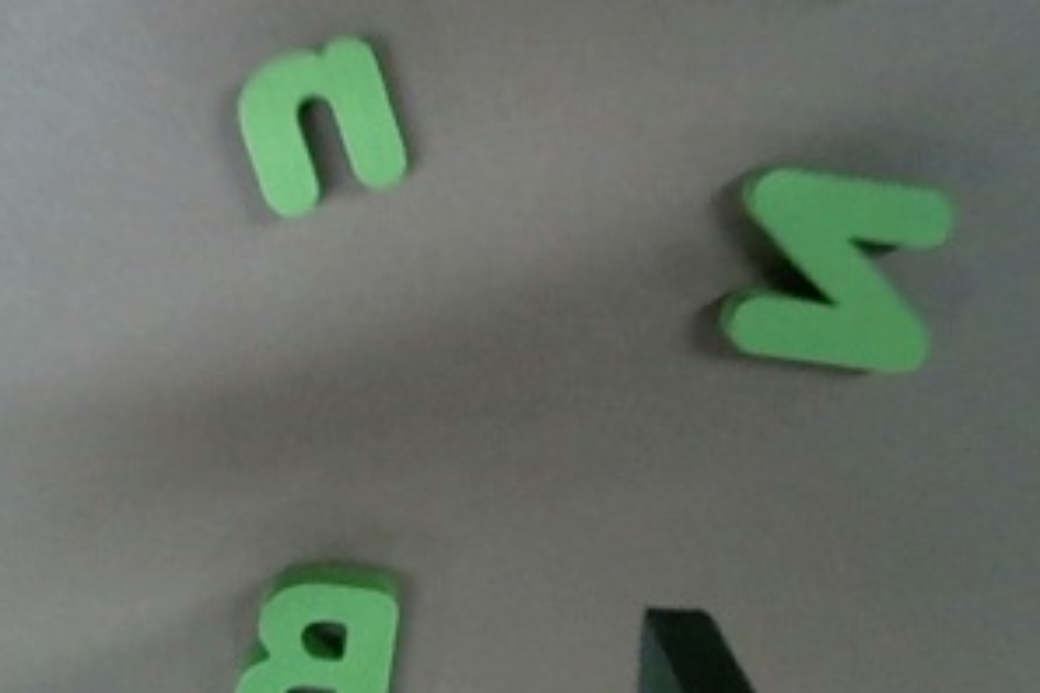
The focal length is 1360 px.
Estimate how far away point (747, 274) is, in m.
0.222
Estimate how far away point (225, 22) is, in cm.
21.8
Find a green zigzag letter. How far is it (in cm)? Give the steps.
Location: (824, 218)
Opposite edges: (820, 362), (849, 179)
Size in pixels = sqrt((849 - 820)**2 + (362 - 179)**2) = 185 px
Real size ~ 3.0 cm
Depth = focal length * real size / size in pixels = 1360 * 3.0 / 185 = 22.1 cm
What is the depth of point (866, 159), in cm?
22.0
